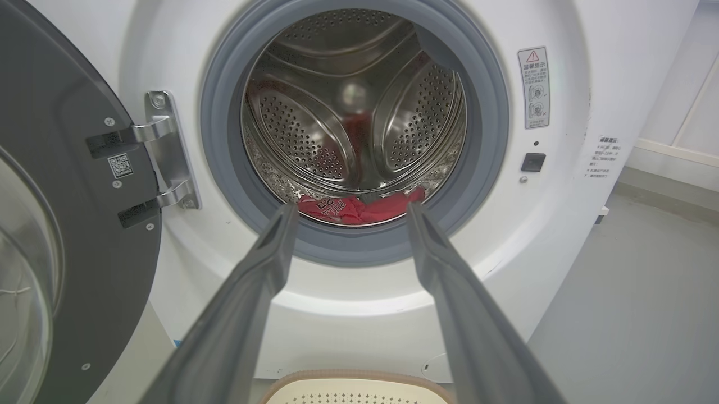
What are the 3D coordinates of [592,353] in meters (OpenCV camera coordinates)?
(0.535, 0.364, 0.600)

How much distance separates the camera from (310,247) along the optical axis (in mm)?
386

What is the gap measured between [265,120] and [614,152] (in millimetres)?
662

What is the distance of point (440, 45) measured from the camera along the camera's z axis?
28.9 cm

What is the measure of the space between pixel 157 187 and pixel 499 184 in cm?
38.8

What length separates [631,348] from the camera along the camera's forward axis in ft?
1.994

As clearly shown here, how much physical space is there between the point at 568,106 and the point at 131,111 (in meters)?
0.456

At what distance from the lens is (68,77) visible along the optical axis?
0.676 feet

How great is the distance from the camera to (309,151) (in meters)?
0.730

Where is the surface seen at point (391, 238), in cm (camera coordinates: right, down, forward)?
(5.1, 6.5, 40.5)

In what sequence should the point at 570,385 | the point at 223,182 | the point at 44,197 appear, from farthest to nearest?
the point at 570,385 > the point at 223,182 > the point at 44,197

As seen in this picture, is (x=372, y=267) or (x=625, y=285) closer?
(x=372, y=267)

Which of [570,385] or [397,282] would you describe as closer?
[397,282]

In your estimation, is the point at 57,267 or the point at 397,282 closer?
the point at 57,267

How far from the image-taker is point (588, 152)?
290 mm

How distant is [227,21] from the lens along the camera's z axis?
0.254 metres

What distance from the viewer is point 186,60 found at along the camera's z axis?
0.889ft

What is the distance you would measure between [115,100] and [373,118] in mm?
520

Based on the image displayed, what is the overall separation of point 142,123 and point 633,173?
1.905 metres

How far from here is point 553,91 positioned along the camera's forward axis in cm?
28.0

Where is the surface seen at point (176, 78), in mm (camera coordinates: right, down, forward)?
(-185, -118, 279)

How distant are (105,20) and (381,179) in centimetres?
62.6

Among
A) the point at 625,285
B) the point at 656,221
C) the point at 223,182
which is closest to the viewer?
the point at 223,182
